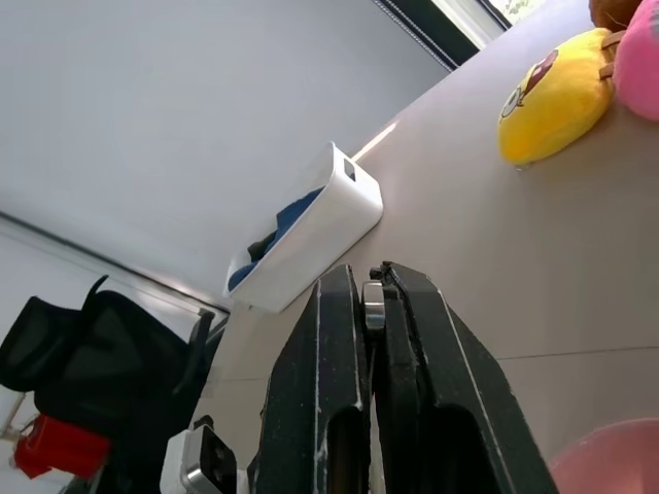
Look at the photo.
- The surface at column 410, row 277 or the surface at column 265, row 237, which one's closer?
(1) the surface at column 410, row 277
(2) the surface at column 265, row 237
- (1)
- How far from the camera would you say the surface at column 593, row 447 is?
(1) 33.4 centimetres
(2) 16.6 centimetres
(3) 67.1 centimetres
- (2)
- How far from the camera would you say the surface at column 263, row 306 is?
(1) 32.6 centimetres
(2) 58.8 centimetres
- (2)
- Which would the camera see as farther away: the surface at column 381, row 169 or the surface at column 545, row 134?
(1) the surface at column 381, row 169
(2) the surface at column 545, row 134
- (1)
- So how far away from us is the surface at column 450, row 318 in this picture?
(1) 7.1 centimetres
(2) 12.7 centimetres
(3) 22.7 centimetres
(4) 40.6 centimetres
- (1)
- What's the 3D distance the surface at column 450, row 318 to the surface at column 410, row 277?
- 1.5 centimetres.
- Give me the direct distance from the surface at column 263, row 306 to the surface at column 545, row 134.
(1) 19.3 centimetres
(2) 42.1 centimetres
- (2)
